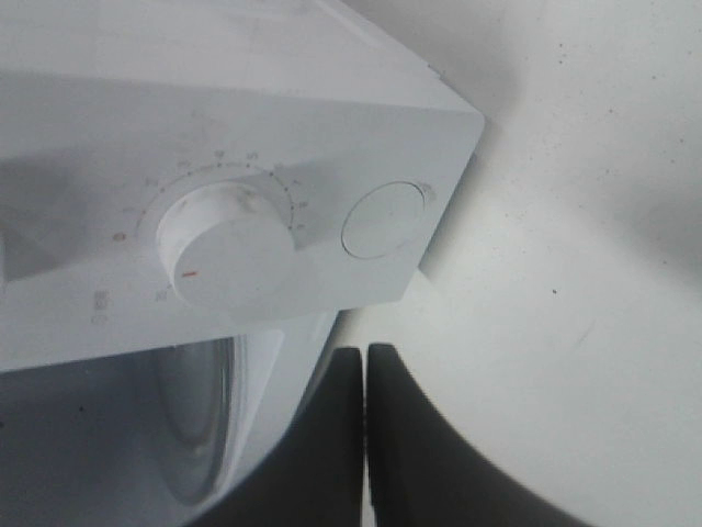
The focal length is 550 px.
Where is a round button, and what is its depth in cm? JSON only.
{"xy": [384, 220], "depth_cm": 18.9}
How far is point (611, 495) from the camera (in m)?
0.17
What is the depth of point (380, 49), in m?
0.21
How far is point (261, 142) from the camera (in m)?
0.15
